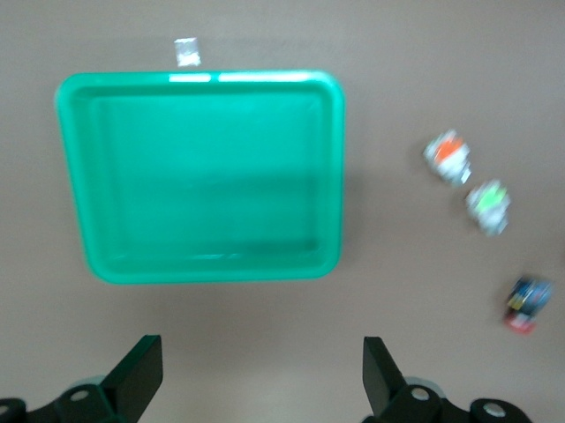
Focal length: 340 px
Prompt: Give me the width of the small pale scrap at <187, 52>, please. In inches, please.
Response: 1.1 inches wide.

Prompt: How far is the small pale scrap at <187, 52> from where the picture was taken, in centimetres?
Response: Depth: 40.4 centimetres.

